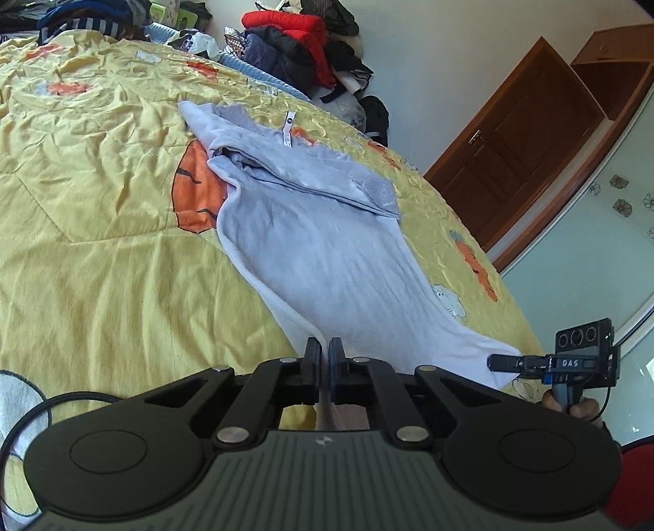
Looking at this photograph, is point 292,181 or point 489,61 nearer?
point 292,181

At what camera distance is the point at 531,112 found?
1803mm

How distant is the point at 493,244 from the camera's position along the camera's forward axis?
97.47 inches

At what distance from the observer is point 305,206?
0.356m

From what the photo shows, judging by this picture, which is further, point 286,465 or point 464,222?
point 464,222

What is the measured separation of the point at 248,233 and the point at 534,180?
2740mm

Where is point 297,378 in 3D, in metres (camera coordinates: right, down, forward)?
(-0.008, 0.034, 0.095)

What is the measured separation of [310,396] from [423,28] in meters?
2.563

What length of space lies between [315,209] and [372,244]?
0.277 ft

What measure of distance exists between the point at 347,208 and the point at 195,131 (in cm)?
23.0

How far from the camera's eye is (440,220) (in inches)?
29.16

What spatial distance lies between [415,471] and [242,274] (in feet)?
0.654

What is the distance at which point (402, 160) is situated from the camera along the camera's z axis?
1003 mm

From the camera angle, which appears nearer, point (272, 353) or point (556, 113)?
point (272, 353)

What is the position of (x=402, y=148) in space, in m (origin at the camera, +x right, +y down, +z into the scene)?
(0.628, -0.978, 2.222)

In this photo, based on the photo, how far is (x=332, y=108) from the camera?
170.8 cm

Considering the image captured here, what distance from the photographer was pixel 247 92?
605mm

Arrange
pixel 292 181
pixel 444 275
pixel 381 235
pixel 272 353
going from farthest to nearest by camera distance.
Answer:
pixel 444 275, pixel 381 235, pixel 292 181, pixel 272 353

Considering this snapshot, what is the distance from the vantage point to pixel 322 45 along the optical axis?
1434mm

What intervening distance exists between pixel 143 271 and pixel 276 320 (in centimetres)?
10.1

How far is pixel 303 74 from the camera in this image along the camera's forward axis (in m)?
1.462

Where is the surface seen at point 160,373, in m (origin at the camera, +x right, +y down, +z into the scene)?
(-0.089, 0.056, 0.145)

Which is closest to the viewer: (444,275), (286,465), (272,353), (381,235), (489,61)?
(286,465)
